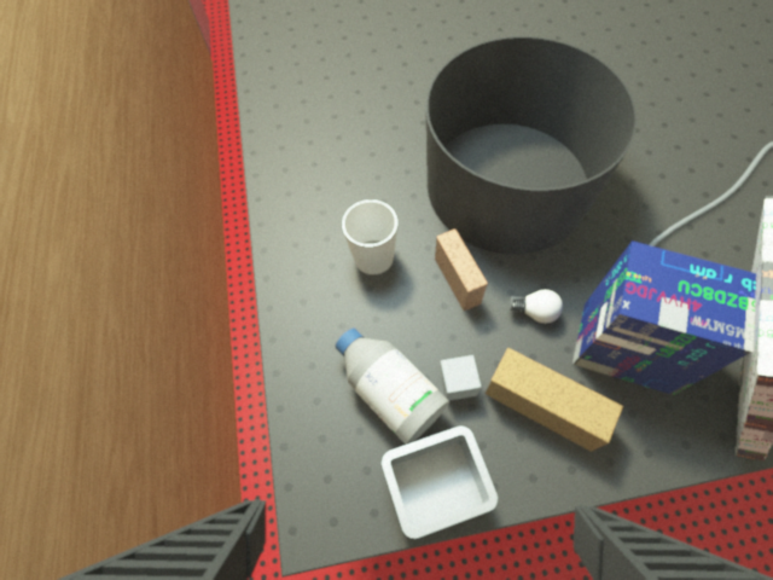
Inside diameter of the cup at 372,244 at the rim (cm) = 5.7 centimetres
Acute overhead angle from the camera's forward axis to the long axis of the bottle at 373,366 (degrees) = 39°
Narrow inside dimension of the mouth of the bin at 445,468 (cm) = 6.2 centimetres
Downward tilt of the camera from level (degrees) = 64°
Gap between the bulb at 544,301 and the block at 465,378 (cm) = 7.5 centimetres
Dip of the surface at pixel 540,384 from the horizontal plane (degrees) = 0°
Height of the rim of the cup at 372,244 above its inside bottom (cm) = 7.3 centimetres
